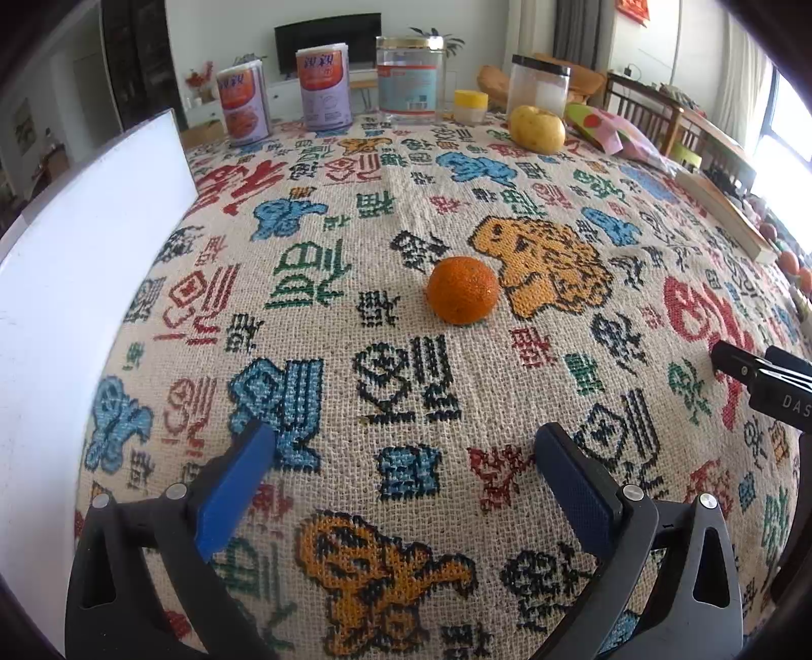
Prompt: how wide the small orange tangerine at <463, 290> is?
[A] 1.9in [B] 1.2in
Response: B

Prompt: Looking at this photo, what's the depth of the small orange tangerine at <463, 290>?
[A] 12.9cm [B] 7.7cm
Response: A

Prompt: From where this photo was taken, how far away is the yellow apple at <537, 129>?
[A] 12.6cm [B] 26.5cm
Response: B

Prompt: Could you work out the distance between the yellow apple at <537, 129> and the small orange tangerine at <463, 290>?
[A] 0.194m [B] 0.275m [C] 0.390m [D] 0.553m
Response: B

